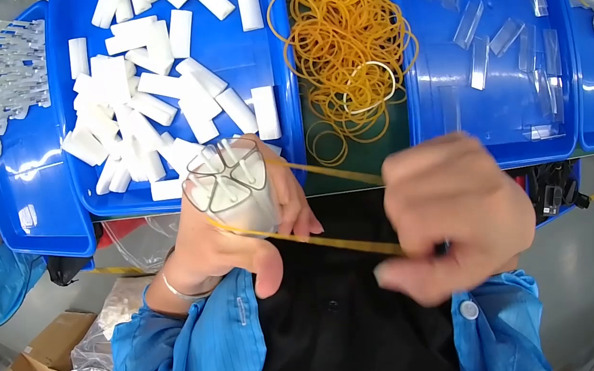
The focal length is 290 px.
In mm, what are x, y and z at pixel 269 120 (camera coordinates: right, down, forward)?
(-23, -55, 239)

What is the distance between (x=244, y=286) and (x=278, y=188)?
95 millimetres

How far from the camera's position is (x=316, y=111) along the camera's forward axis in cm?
25.8

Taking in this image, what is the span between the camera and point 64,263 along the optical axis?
1.979 feet

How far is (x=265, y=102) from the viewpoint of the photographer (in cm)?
23.6

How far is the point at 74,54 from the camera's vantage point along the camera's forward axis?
0.703ft

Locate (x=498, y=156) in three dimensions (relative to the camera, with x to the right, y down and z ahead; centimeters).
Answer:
(21.1, -3.0, 25.0)

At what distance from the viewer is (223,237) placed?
6.25 inches

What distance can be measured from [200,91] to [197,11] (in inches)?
3.15

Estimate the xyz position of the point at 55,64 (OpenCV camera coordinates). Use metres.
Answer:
(-0.248, -0.131, 0.209)

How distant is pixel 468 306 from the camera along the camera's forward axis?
0.212 metres

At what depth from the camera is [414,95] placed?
0.228m

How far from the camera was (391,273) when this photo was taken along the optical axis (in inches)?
4.99

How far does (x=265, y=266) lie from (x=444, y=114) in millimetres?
223

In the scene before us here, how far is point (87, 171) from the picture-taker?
25.8cm

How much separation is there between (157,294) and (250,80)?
9.74 inches
